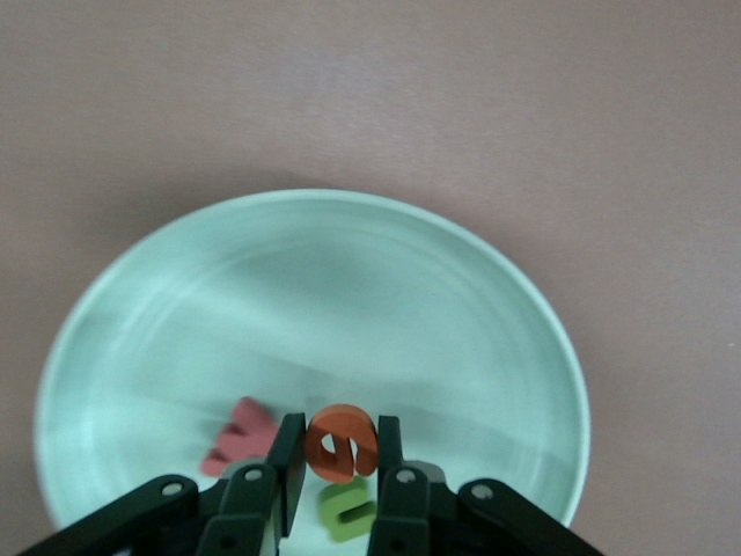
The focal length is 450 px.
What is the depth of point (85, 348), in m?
0.157
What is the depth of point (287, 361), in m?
0.178
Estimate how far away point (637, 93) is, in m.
0.162
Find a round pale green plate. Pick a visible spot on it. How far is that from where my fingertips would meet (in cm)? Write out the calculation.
Where the fingertips would meet: at (343, 443), depth ≈ 16.4 cm
Round pale green plate: at (307, 300), depth ≈ 17.2 cm
Forward = object depth - fingertip depth = 17.2 - 16.4 = 0.8 cm
Right of the fingertips ≈ -1.5 cm
Down from the fingertips ≈ -5.2 cm
Total distance = √(forward² + right² + down²) = √(0.8² + (-1.5)² + (-5.2)²) = 5.5 cm
